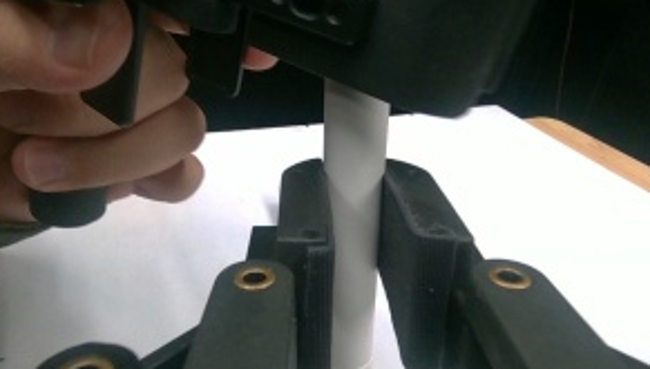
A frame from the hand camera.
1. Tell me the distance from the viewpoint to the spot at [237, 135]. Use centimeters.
About 43.5 centimetres.
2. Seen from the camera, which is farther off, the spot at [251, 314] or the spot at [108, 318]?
The spot at [108, 318].
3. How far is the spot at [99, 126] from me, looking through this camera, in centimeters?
About 13.2 centimetres.
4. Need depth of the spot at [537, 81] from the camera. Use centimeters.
About 140.1 centimetres.
